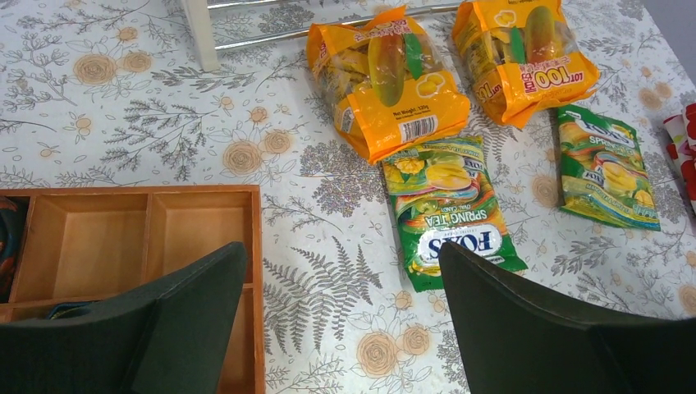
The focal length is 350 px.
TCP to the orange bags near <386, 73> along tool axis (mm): 251
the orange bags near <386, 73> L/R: right
